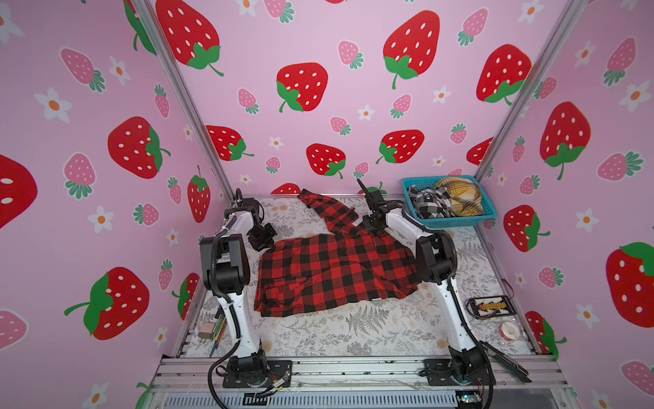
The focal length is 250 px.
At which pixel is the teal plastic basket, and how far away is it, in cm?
(443, 200), 110.2 cm
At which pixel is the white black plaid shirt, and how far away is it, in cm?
(431, 203), 106.3 cm
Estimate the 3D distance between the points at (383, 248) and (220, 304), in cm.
65.5
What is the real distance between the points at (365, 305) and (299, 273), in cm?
27.4
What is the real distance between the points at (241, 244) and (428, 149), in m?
0.875
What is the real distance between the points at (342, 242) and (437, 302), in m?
0.456
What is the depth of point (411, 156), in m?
1.104
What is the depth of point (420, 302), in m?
0.897
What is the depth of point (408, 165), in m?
1.133
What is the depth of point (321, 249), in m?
1.033
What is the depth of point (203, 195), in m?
1.029
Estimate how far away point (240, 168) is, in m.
1.131
